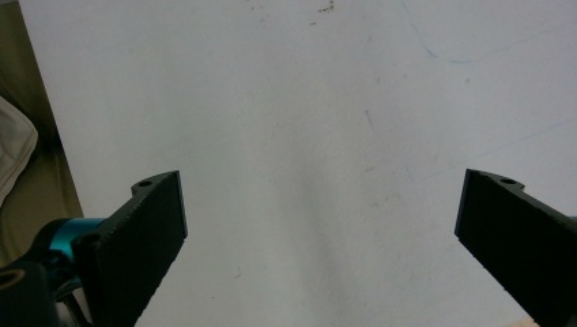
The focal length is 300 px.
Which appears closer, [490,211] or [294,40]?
[490,211]

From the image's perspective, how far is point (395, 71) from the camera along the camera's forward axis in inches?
9.21

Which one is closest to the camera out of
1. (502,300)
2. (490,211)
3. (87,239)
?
(87,239)

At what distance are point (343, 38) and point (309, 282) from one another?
7.60 inches

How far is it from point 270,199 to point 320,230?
0.149 feet

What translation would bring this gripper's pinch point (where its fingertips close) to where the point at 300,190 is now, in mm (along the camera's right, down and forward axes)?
(1, 12, 117)

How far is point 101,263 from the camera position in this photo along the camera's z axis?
6.0 centimetres

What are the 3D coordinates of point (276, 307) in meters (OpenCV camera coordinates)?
(-0.008, 0.109, 0.224)

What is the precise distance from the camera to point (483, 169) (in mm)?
229

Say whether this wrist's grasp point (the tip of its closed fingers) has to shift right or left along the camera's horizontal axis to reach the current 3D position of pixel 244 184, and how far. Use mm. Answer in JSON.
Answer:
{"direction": "left", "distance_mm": 43}

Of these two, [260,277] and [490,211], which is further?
[260,277]

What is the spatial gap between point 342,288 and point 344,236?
1.54 inches

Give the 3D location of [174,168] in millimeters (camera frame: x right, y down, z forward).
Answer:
(-88, 3, 232)

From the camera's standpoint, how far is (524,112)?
0.756 feet

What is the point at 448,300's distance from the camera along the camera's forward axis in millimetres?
223

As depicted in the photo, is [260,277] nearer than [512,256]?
No

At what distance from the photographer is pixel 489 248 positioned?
85 mm

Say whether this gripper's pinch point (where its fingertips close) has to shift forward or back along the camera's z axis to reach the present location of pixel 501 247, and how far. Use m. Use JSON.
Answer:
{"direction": "back", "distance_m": 0.032}

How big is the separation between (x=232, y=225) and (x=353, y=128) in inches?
4.75

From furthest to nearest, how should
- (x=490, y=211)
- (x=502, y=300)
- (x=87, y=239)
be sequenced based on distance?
(x=502, y=300) > (x=490, y=211) > (x=87, y=239)

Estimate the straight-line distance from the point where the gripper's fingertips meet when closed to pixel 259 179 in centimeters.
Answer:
12.2

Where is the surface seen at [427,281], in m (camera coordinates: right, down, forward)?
(0.107, 0.089, 0.224)

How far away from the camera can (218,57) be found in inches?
9.35

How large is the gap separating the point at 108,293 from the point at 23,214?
0.384 m

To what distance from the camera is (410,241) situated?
226 mm

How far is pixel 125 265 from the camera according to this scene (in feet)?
0.225
